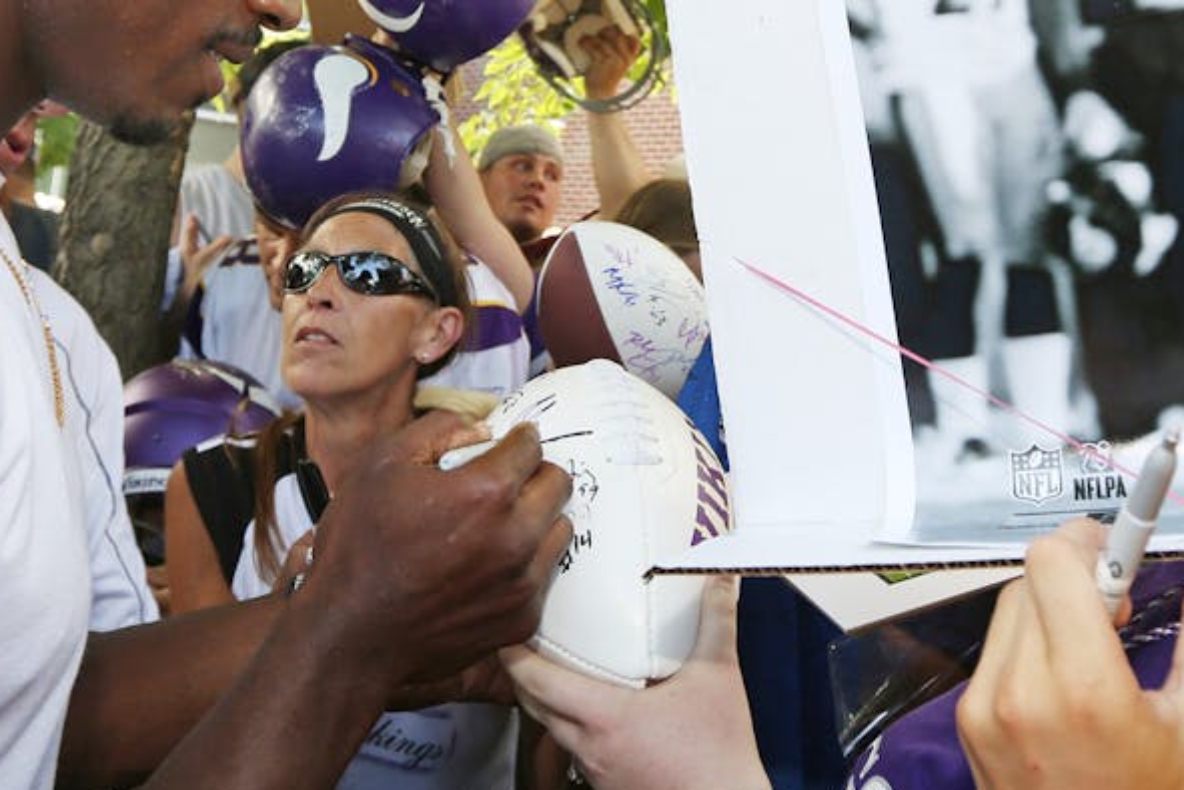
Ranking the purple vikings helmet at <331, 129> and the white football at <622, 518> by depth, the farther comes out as the purple vikings helmet.
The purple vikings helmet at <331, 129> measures 0.21 meters across.
